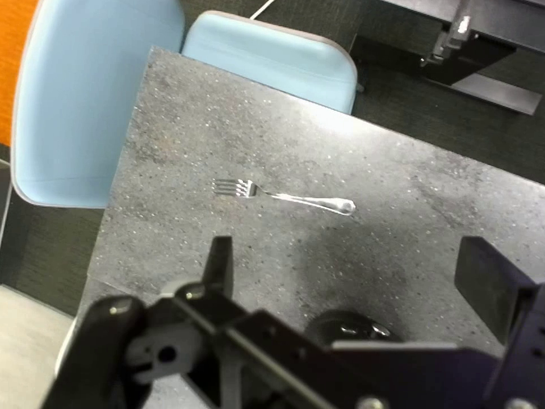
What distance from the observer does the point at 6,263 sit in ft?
6.318

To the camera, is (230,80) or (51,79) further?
(51,79)

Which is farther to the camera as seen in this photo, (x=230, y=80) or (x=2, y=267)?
(x=2, y=267)

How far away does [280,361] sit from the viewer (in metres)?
0.083

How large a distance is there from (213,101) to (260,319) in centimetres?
54.3

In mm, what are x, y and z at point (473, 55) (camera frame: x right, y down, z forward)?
(458, -340, 959)

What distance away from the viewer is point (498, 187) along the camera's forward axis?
0.538 metres

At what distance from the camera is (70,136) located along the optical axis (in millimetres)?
812

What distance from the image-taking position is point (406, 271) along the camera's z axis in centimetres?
57.8

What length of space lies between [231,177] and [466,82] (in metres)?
1.147

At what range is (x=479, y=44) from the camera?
2.834ft

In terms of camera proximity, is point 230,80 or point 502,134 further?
point 502,134

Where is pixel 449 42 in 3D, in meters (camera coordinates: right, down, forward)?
(0.208, -0.190, 0.494)

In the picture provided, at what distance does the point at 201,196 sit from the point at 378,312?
12.12 inches

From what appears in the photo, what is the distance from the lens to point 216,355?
10.0 centimetres

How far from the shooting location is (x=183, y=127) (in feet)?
2.033

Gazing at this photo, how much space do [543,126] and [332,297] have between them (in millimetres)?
1258

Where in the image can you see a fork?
(296,198)
